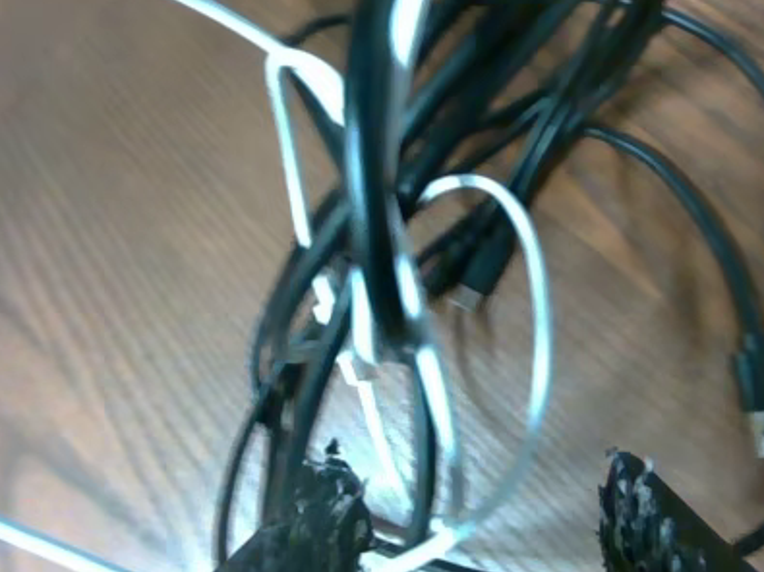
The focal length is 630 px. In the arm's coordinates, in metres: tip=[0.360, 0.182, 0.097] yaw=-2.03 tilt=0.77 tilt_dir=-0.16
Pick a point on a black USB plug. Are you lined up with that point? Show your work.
Black USB plug: at (761, 360)
Where the gripper would land if lowered vertically: (566, 498)
Error right in the image ≈ 0.059 m
Error up in the image ≈ 0.039 m
Image right, in the arm's axes = (cos(yaw), sin(yaw)) = (cos(-2.03), sin(-2.03)) = (-0.443, -0.896)
Image up, in the arm's axes = (-sin(yaw), cos(yaw)) = (0.896, -0.443)
Move = error right × image right + error up × image up = 0.059 × (-0.443, -0.896) + 0.039 × (0.896, -0.443) = (0.009, -0.070) m
Goal = tip + move = (0.360, 0.182) + (0.009, -0.070) = (0.369, 0.112) m
Length of the move = √(0.009² + (-0.070)²) = 0.071 m
Lined up (within 0.02 m)? 0.071 ≥ 0.02, so no
